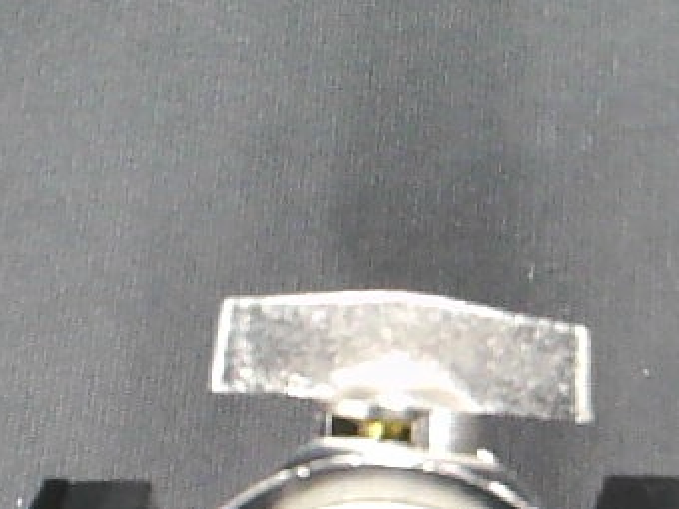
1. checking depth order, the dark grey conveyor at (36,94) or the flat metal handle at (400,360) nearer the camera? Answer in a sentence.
The dark grey conveyor at (36,94) and the flat metal handle at (400,360) differ in depth, and the closer of them is the flat metal handle.
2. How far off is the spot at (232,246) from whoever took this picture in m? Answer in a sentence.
The spot at (232,246) sits 0.324 meters from the camera.
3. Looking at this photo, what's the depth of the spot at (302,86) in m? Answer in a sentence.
From where the picture was taken, the spot at (302,86) is about 0.336 meters away.
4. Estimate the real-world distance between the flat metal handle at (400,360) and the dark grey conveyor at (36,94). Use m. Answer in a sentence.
The real-world distance between the flat metal handle at (400,360) and the dark grey conveyor at (36,94) is approximately 0.251 meters.
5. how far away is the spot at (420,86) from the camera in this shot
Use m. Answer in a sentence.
The spot at (420,86) has a depth from the camera of 0.335 meters.
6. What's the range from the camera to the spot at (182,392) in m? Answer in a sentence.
Seen from the camera, the spot at (182,392) lies at a depth of 0.313 meters.
